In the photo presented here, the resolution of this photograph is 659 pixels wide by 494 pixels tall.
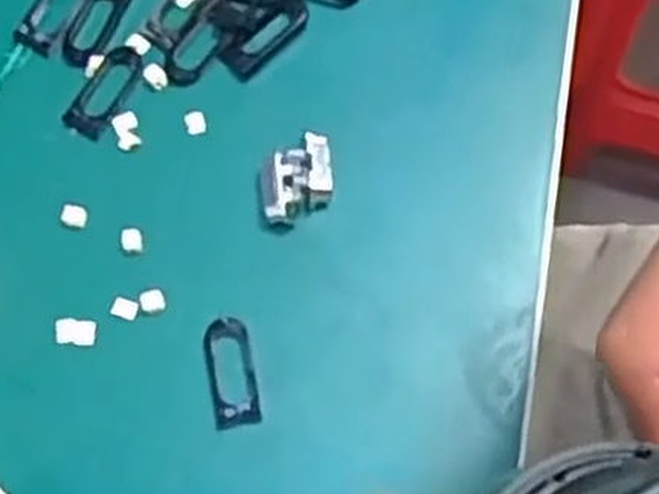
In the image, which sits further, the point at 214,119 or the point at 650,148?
the point at 650,148

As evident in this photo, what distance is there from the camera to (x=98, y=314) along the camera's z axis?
295mm

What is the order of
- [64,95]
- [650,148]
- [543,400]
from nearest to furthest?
[64,95], [543,400], [650,148]

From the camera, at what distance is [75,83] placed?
31.7 centimetres

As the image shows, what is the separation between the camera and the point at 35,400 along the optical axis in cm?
28.9

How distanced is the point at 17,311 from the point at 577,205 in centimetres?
82.6

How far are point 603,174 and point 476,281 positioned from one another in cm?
79.7

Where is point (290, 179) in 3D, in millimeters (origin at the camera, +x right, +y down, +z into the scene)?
(-10, -18, 297)

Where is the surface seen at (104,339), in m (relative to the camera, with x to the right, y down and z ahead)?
(-0.059, 0.024, 0.293)

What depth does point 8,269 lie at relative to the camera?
0.299 meters

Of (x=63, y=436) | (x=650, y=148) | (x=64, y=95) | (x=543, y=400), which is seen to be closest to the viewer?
(x=63, y=436)

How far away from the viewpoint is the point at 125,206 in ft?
0.993

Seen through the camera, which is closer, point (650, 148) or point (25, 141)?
point (25, 141)

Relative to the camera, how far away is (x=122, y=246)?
0.298m

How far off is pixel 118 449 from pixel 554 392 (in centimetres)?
21.1

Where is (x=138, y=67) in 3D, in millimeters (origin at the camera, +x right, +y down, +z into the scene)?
(-54, -51, 316)

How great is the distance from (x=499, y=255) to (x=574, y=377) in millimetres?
157

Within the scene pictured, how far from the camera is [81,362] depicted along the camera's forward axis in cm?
29.1

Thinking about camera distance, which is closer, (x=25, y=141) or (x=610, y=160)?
(x=25, y=141)

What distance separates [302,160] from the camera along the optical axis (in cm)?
29.8

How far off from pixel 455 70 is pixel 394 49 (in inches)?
0.75

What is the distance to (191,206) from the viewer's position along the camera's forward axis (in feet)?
0.991

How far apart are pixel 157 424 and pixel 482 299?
91 mm
